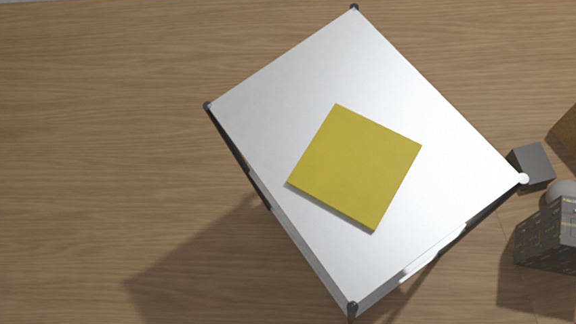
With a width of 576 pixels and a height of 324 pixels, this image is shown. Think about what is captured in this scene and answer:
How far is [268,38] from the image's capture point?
0.948m

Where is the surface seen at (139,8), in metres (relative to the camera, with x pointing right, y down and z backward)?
(-0.322, -0.334, -1.015)

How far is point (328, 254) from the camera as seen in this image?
15.50 inches

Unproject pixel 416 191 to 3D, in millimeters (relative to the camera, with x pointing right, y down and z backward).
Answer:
(111, 25, -403)

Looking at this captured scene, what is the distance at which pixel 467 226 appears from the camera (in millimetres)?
563

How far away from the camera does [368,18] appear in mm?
935

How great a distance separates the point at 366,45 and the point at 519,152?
17.26 inches

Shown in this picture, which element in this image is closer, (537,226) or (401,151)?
(401,151)

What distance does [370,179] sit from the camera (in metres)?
0.405

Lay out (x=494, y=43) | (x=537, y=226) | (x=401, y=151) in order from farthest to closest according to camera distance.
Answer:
(x=494, y=43) > (x=537, y=226) > (x=401, y=151)

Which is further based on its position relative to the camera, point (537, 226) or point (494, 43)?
point (494, 43)

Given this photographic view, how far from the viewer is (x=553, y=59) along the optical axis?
0.856 meters

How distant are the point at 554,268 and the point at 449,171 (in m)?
0.423

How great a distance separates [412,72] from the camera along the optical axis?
0.444 metres

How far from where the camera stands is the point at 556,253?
619mm

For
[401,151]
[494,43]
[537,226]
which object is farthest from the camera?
[494,43]

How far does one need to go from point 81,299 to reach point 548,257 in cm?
74.3

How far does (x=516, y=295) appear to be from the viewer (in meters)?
0.725

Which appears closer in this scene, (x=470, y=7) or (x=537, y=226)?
(x=537, y=226)

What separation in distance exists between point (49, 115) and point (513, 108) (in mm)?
894

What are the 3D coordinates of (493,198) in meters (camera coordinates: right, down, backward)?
(0.173, 0.031, -0.393)

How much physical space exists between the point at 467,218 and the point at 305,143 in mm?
154

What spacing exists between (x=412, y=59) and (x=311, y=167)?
55.8 cm
